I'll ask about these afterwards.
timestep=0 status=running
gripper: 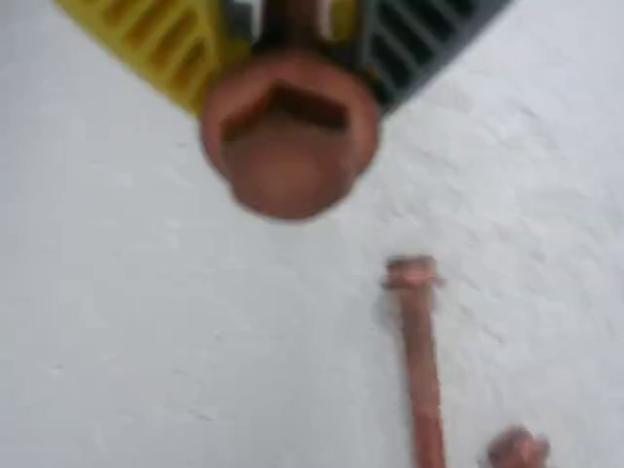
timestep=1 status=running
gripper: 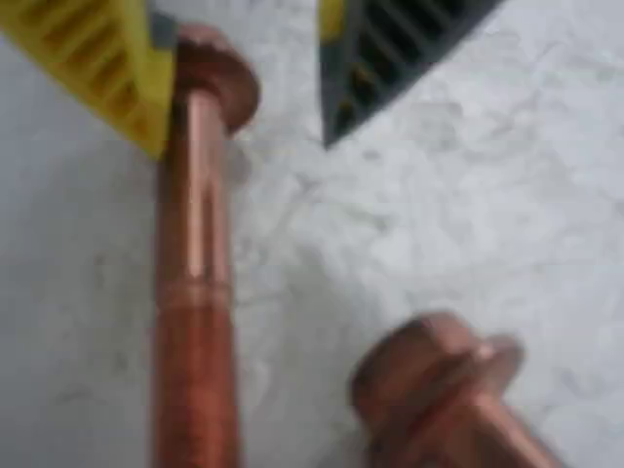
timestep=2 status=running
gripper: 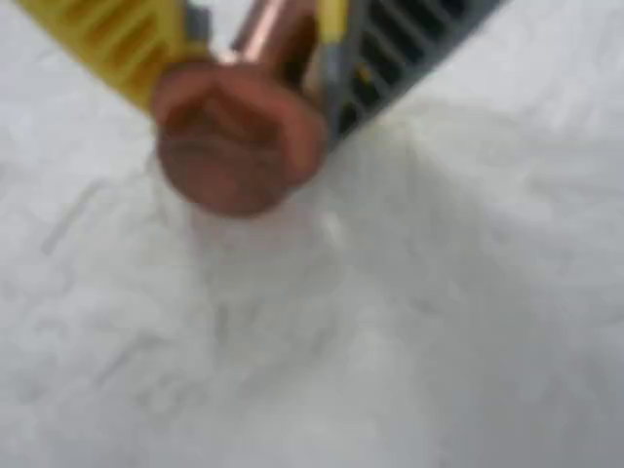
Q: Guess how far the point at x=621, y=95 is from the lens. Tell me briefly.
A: Roughly 10.4 centimetres from the viewpoint.
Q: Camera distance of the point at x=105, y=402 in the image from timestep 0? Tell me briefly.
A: Somewhere near 29.4 centimetres.
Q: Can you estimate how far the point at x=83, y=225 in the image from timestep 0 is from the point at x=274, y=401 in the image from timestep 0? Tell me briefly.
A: My estimate is 17.3 centimetres.
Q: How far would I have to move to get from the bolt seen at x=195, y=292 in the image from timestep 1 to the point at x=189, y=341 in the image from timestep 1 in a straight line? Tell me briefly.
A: Looks like 1.2 centimetres.
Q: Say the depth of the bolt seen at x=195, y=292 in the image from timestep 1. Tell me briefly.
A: 10.8 centimetres from the camera.
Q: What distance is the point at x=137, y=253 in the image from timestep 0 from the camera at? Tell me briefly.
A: Depth: 29.7 centimetres.
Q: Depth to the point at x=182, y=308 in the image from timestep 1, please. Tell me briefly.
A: It's 10.8 centimetres away.
